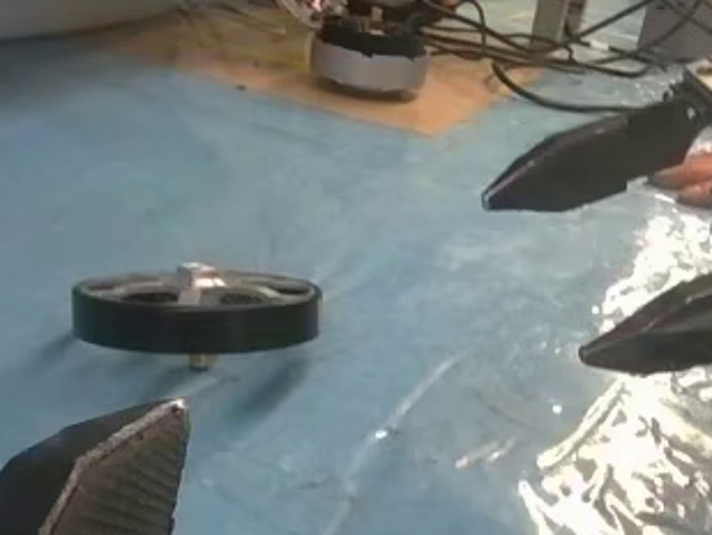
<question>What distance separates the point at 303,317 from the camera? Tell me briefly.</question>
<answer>Approximately 29.3 cm.</answer>
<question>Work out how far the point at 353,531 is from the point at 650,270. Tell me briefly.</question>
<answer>About 26.6 cm.</answer>
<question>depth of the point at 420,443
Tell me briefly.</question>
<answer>Maybe 28.6 cm.</answer>
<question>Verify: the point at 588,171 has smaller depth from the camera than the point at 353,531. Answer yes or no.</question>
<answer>No</answer>
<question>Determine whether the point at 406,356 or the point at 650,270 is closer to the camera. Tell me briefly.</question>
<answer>the point at 406,356</answer>
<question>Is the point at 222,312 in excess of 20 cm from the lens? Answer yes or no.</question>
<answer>Yes</answer>
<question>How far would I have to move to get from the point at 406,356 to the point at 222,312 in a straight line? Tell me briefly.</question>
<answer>8.8 cm or so.</answer>
